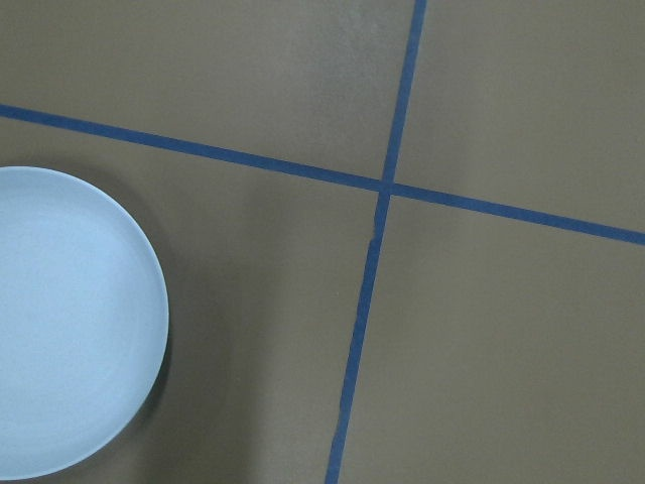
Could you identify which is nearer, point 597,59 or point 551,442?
point 551,442

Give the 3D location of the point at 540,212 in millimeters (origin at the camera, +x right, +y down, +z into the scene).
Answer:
(184, -24, 395)

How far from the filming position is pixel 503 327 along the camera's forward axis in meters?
0.385

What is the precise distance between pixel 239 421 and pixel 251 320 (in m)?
0.080

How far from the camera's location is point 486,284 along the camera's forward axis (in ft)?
1.270

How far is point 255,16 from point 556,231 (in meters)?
0.315

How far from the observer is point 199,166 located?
38.6 cm

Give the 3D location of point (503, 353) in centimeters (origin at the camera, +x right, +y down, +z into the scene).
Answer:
(14.8, 9.3, 38.3)

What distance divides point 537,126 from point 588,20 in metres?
0.111

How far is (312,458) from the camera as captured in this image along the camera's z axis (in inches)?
14.51

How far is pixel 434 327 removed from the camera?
1.254 feet

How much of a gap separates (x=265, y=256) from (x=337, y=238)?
0.061 metres

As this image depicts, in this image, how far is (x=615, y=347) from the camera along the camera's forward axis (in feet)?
1.272

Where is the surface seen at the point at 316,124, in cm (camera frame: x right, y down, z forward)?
(-0.6, -9.8, 39.3)

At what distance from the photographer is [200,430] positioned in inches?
14.46

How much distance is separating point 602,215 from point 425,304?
17.1cm

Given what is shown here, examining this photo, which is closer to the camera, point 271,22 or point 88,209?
point 88,209

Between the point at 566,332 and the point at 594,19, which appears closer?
the point at 566,332

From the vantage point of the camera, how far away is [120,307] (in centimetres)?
36.9

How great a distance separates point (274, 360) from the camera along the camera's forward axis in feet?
1.227

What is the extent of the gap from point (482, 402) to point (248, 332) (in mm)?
198
